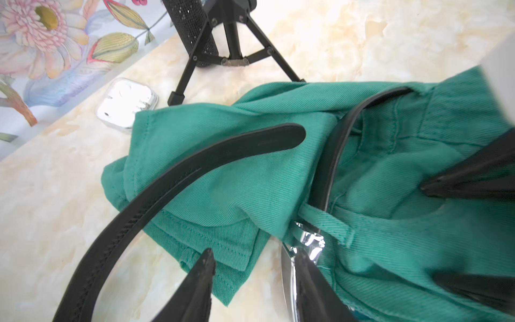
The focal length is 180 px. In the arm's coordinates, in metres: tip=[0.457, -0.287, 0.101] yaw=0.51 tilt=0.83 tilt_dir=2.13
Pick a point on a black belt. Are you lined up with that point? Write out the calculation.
Black belt: at (279, 138)
Spot straight below the gripper: (260, 246)
Offset right in the picture ≈ 0.019 m
Offset up in the picture ≈ 0.079 m
Picture right, in the arm's axes = (cos(yaw), sin(yaw)) = (cos(0.51), sin(0.51)) = (0.873, 0.488)
Picture up, in the arm's axes = (-sin(yaw), cos(yaw)) = (-0.488, 0.873)
Move = offset right * picture right + offset up * picture up = 0.019 * (0.873, 0.488) + 0.079 * (-0.488, 0.873) = (-0.022, 0.078) m
New position = tip + move = (0.457, -0.287) + (-0.022, 0.078) = (0.435, -0.209) m
Length of the move = sqrt((-0.022)^2 + 0.078^2) = 0.081 m
Lined up (within 0.02 m)? 0.081 >= 0.02, so no
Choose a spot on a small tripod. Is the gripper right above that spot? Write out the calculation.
Small tripod: at (228, 12)
Spot straight below the gripper: (260, 246)
Offset right in the picture ≈ -0.023 m
Offset up in the picture ≈ 0.188 m
Picture right, in the arm's axes = (cos(yaw), sin(yaw)) = (cos(0.51), sin(0.51)) = (0.873, 0.488)
Picture up, in the arm's axes = (-sin(yaw), cos(yaw)) = (-0.488, 0.873)
Move = offset right * picture right + offset up * picture up = -0.023 * (0.873, 0.488) + 0.188 * (-0.488, 0.873) = (-0.112, 0.153) m
New position = tip + move = (0.457, -0.287) + (-0.112, 0.153) = (0.345, -0.134) m
Length of the move = sqrt((-0.112)^2 + 0.153^2) = 0.190 m
Lined up (within 0.02 m)? 0.190 >= 0.02, so no
